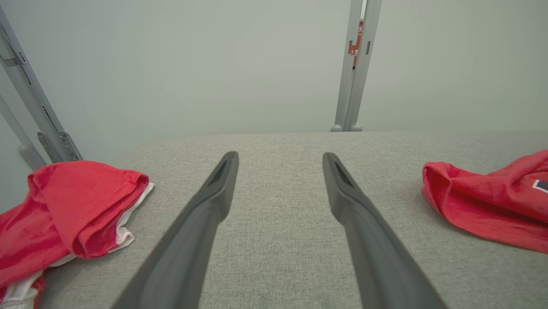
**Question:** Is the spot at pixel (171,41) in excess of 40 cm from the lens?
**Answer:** yes

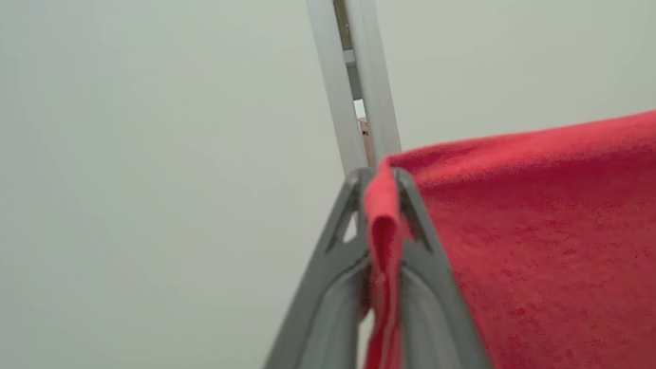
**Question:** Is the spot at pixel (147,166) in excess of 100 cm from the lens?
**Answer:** no

